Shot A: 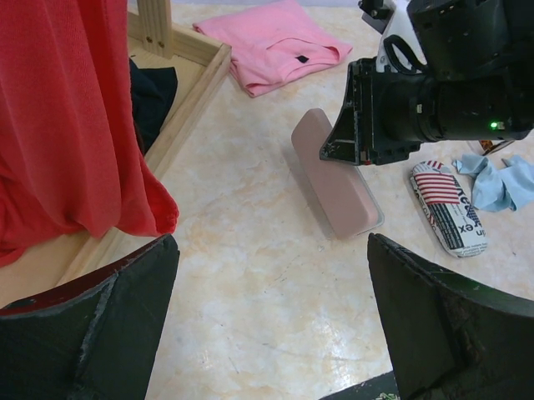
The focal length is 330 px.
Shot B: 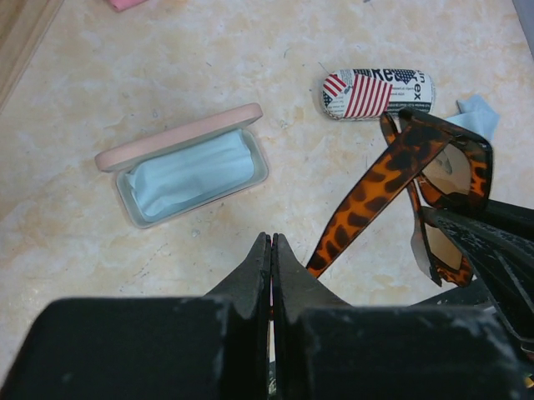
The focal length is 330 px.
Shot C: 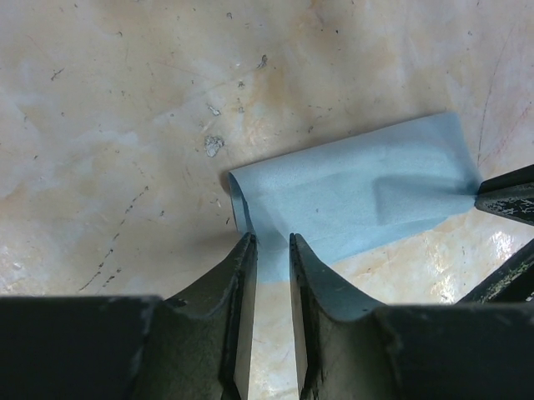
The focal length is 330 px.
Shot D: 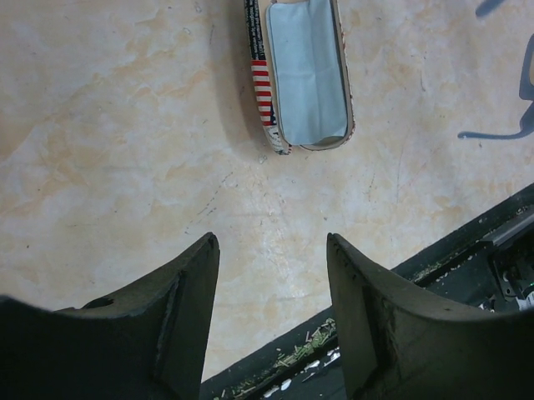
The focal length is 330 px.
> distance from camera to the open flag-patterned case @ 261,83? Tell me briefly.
Relative to the camera, the open flag-patterned case @ 261,83 sits at a depth of 10.1 in.
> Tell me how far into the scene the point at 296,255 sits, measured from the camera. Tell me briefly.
The camera sees the point at 296,255 at a depth of 12.6 in.
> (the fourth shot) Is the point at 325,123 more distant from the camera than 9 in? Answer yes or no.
yes
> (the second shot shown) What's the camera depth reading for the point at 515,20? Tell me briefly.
The point at 515,20 appears at a camera distance of 20.9 in.
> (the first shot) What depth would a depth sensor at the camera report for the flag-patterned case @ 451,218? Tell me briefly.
Looking through the camera, the flag-patterned case @ 451,218 is about 18.3 in away.
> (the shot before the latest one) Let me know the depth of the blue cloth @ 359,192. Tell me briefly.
The distance between the lens and the blue cloth @ 359,192 is 6.6 in.
